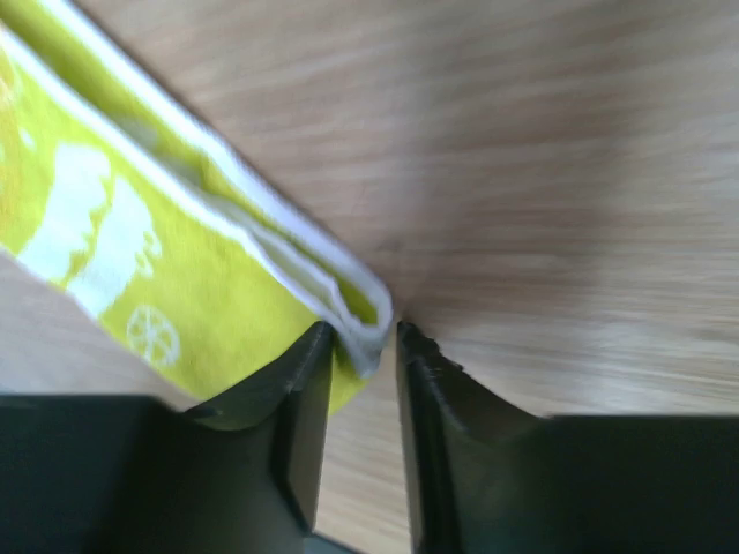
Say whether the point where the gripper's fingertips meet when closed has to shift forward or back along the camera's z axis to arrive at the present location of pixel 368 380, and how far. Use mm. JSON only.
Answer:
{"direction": "forward", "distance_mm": 27}

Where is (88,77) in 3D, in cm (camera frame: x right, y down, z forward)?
(-9.0, -6.3, 14.2)

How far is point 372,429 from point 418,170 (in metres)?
0.13

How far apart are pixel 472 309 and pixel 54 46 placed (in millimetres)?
154

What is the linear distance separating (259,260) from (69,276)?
124 millimetres

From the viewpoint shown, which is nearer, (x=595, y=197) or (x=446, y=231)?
(x=595, y=197)

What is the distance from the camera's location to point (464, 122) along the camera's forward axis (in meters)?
0.10

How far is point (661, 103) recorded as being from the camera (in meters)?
0.08

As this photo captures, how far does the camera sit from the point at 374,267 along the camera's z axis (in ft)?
0.46

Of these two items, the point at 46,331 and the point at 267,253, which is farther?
the point at 46,331

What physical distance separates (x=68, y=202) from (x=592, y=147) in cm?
19.1

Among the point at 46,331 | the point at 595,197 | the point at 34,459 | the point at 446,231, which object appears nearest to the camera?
the point at 34,459

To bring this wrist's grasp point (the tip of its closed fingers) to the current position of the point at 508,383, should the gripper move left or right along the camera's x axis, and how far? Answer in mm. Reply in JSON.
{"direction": "right", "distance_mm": 46}

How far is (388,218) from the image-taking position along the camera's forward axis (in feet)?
0.42

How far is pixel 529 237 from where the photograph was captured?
110mm

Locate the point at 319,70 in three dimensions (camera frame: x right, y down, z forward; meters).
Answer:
(-0.013, -0.051, 0.111)

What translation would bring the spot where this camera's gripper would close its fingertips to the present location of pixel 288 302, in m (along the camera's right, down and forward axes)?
(-0.026, -0.009, 0.006)

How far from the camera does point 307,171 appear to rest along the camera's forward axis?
131mm

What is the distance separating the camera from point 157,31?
127 mm

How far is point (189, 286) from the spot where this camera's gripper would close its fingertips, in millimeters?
73

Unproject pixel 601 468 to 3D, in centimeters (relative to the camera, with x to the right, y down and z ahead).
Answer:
(1.6, 1.3, 3.1)

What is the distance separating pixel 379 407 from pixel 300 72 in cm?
13.0

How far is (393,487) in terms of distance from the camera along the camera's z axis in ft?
0.73

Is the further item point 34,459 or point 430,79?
point 430,79

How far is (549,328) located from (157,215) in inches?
5.31

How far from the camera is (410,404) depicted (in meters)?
0.10

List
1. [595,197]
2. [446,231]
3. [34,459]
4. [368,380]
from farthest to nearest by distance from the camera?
[368,380], [446,231], [595,197], [34,459]
